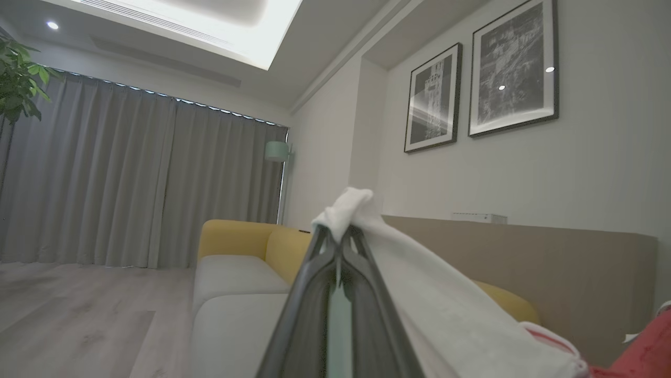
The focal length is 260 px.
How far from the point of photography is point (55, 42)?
2.62 meters

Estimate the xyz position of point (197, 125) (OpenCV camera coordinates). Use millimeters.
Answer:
(-1771, -956, 3257)

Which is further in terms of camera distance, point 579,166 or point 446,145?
point 446,145

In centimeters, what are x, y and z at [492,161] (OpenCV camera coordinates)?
(79.3, -19.6, 127.9)

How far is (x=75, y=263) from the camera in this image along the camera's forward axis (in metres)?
2.63

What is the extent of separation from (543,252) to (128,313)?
2.39 m

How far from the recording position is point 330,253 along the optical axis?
0.274 ft

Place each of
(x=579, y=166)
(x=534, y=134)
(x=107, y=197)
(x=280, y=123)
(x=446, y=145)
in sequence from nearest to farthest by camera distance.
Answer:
(x=579, y=166), (x=534, y=134), (x=446, y=145), (x=107, y=197), (x=280, y=123)

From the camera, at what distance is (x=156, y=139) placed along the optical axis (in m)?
3.03

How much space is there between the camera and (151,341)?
1.44 m

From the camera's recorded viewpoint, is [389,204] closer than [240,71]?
Yes

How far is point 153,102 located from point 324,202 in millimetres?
2519

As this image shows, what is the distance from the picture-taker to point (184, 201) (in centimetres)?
316.4

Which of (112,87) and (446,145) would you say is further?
(112,87)

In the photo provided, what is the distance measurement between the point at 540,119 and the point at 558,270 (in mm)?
688

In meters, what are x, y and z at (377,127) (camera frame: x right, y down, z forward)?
(0.350, -0.598, 2.117)

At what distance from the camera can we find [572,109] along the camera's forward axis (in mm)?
1002

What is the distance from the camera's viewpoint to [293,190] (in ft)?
10.48

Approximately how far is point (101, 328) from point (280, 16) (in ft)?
8.63

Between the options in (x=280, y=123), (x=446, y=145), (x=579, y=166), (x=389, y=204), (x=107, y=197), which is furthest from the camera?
(x=280, y=123)

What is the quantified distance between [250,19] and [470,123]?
208.5 cm

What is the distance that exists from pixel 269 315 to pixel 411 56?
201.7 centimetres

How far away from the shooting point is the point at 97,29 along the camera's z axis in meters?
2.43
